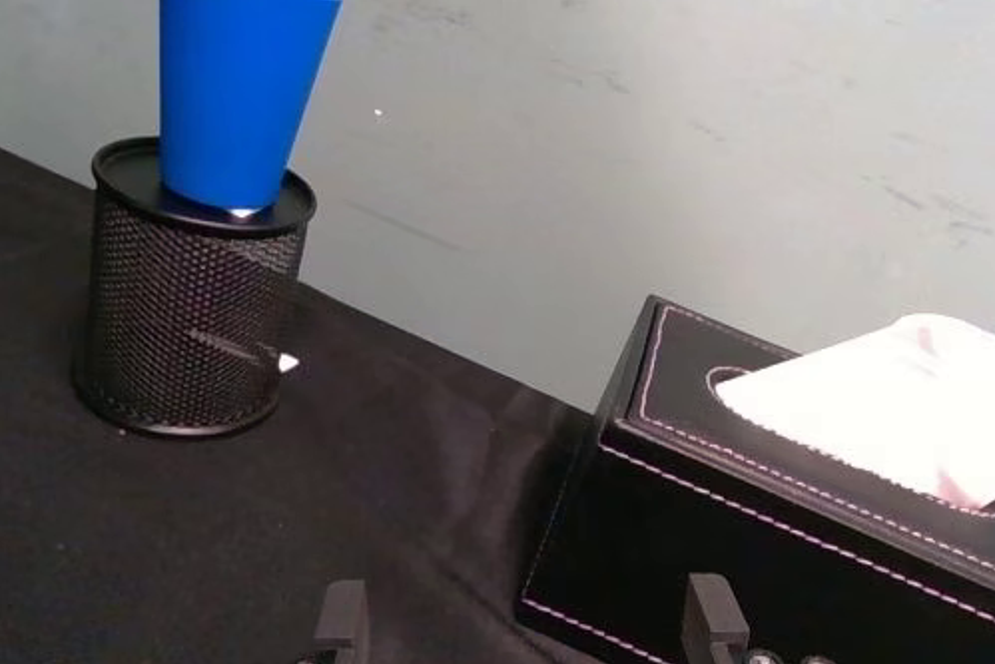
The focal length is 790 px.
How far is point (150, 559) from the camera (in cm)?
26.2
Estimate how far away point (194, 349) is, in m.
0.300
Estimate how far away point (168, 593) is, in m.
0.254
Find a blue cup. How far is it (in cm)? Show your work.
Position in the image: (246, 24)
Opposite edges: (160, 60), (304, 107)
Span in pixels = √((304 - 160)² + (107 - 60)²) = 151 px
Physical span ≈ 5.1 cm
Distance = focal length · physical span / span in pixels = 790 · 5.1 / 151 = 26.7 cm
